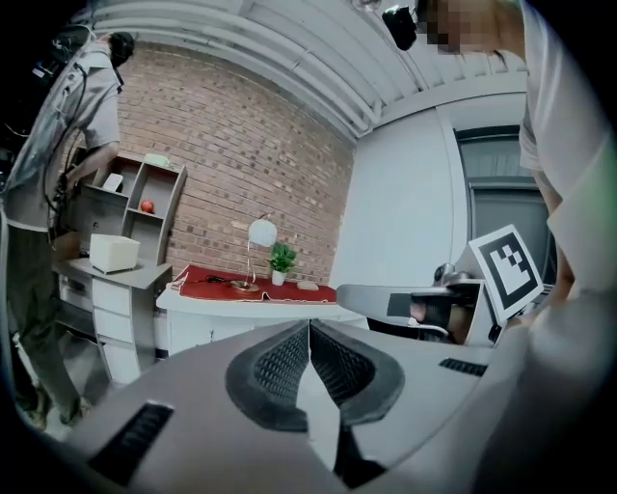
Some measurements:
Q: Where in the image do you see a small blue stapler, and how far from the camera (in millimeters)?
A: I can't see the small blue stapler here.
Q: Give the depth of the surface at x=430, y=289 relative to the camera.
A: approximately 93mm
